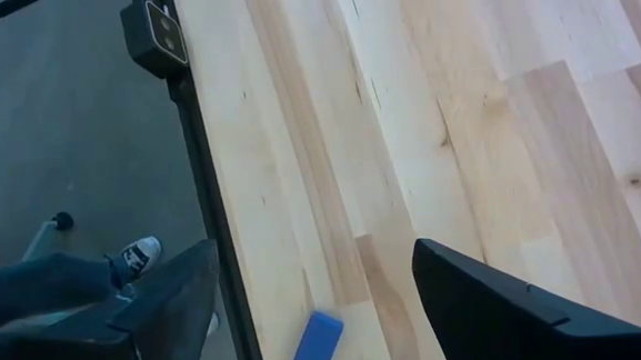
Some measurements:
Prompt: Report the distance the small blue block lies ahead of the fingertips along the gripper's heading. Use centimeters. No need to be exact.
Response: around 12 centimetres

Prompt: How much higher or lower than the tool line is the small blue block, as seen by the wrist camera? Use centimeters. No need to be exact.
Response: 15 centimetres down

